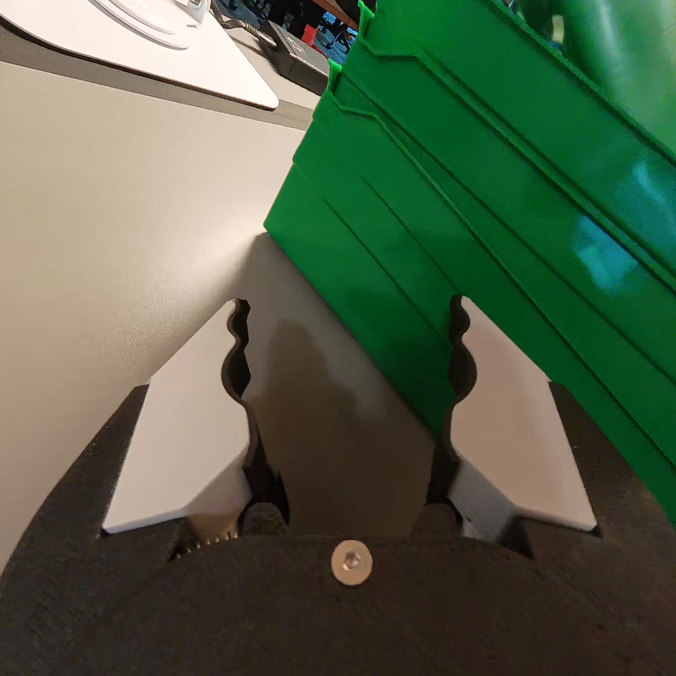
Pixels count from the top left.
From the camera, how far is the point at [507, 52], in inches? 4.9 in
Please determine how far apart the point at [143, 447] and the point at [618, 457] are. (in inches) 3.9 in
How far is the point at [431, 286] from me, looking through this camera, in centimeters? 17.8 cm
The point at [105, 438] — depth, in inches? 3.0 in
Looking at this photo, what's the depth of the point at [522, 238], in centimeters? 14.4 cm
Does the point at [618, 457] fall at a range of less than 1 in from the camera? no
